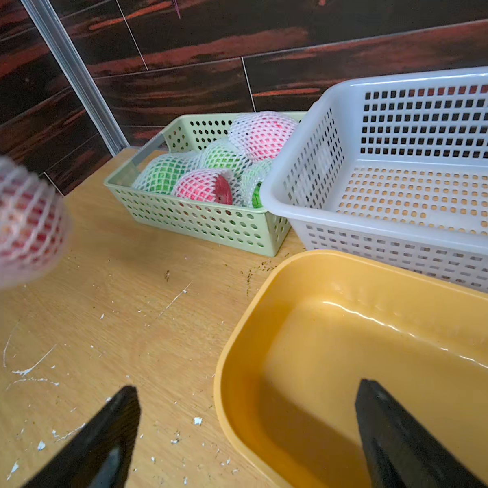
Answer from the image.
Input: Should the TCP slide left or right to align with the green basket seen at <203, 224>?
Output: left
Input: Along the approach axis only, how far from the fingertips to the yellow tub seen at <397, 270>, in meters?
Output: 0.124 m
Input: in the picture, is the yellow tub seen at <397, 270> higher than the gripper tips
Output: yes
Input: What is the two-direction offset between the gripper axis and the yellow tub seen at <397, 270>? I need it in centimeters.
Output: 12.2 cm to the right / 2.9 cm down
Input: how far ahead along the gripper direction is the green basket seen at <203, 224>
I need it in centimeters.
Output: 27.6 cm
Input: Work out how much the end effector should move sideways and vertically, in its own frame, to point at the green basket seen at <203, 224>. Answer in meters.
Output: 0.057 m to the left / 0.057 m down
